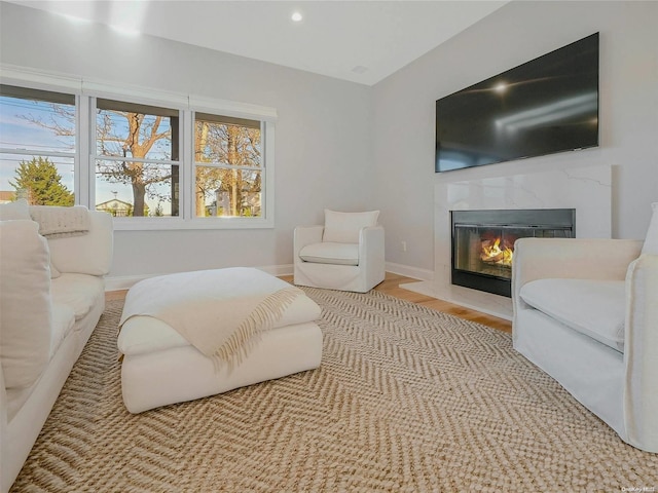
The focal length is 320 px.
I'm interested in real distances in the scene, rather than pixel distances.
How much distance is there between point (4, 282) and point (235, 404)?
802 millimetres

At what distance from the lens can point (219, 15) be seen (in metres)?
2.91

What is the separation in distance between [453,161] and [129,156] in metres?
3.30

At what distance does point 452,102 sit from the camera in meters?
3.20

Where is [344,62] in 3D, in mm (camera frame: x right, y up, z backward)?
(187, 2162, -3750)

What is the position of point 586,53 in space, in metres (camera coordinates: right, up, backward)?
(1.76, 1.32, -2.19)

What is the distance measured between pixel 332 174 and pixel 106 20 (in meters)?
2.72

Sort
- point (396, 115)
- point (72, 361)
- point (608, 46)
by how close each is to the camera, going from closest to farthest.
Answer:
1. point (72, 361)
2. point (608, 46)
3. point (396, 115)

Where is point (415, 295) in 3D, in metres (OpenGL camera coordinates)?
(0.78, -0.44, -2.89)

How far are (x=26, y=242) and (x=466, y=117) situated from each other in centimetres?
332

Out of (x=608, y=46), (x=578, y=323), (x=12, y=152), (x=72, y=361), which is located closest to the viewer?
(x=578, y=323)

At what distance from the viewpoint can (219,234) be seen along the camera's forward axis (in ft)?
11.9

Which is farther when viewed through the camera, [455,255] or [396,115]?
[396,115]

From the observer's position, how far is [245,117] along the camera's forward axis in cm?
365

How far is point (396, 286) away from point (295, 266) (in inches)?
41.7

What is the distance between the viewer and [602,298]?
115 centimetres

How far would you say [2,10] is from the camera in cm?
271

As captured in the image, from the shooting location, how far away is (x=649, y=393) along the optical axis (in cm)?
91

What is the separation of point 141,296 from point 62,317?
0.94ft

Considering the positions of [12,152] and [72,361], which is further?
[12,152]

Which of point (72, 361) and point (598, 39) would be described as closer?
point (72, 361)

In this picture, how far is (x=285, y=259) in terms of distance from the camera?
157 inches

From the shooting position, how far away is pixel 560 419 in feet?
3.59
